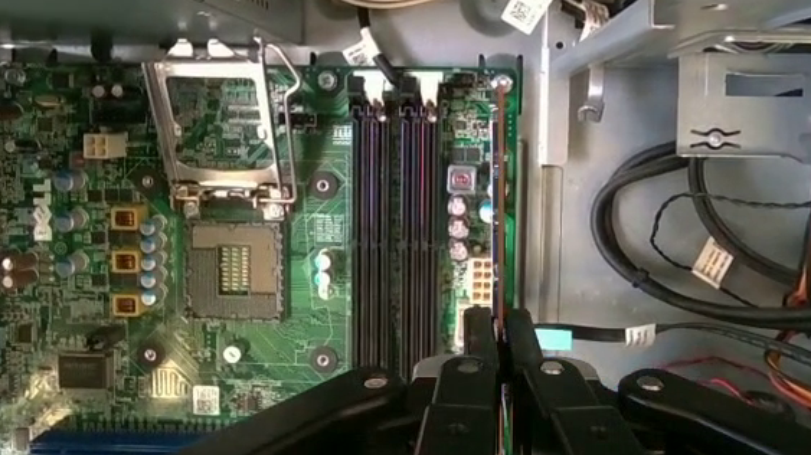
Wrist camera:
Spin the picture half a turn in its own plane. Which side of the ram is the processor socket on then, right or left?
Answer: right
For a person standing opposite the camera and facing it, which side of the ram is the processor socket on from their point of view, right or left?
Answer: right
